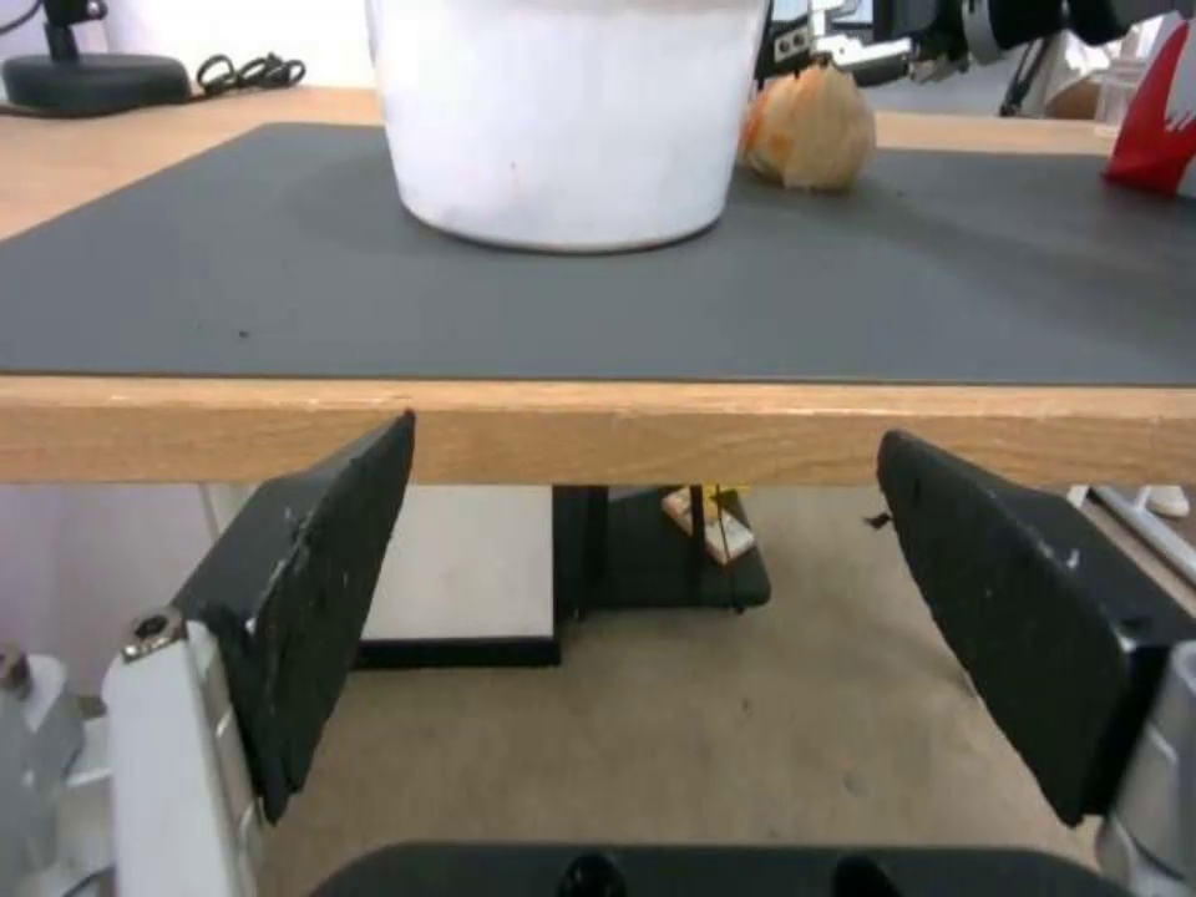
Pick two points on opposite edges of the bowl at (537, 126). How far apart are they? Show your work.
Actual size ≈ 18.5 cm
Edge pixels: (384, 126), (741, 126)
Size in the image = 741 − 384 = 357 px
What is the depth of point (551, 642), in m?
1.146
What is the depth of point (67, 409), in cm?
20.1
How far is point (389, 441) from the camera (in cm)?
11.8
